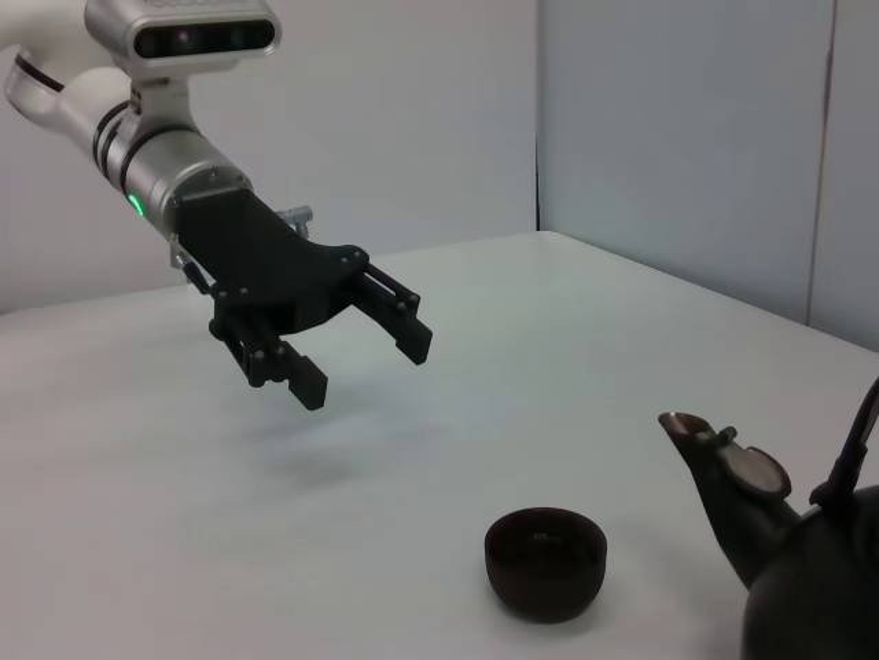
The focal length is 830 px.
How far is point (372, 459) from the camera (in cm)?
48.2
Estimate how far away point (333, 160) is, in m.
0.87
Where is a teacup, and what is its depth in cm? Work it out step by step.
Location: (545, 561)
Edge pixels: (486, 565), (604, 565)
Apparent size = 604 − 486 = 118 px
True size ≈ 4.8 cm
Depth = focal length × true size / apparent size = 830 × 4.8 / 118 = 33.8 cm
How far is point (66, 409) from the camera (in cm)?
56.8
